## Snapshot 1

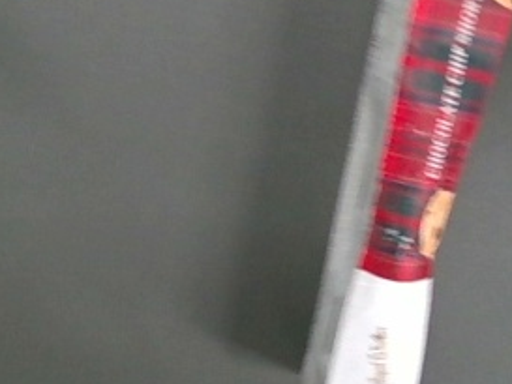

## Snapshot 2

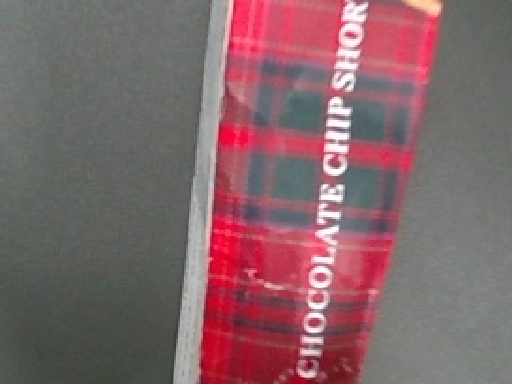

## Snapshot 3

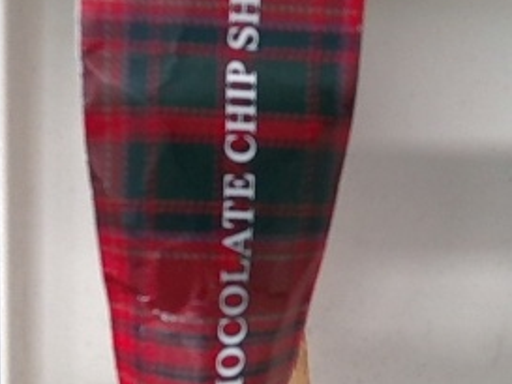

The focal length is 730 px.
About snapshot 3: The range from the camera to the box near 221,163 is 9cm.
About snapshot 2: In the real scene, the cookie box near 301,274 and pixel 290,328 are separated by 1cm, point to point.
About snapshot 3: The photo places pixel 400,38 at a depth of 21cm.
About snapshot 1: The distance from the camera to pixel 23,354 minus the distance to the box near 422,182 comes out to 10cm.
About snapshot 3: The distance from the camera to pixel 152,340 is 10cm.
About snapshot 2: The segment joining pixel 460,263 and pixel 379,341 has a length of 4cm.
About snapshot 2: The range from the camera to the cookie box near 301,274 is 13cm.
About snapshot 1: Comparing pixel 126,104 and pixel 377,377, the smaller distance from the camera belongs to pixel 377,377.
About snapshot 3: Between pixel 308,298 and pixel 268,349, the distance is 1cm.
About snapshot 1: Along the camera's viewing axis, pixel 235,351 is 39cm out.
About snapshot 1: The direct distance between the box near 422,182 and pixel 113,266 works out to 17cm.
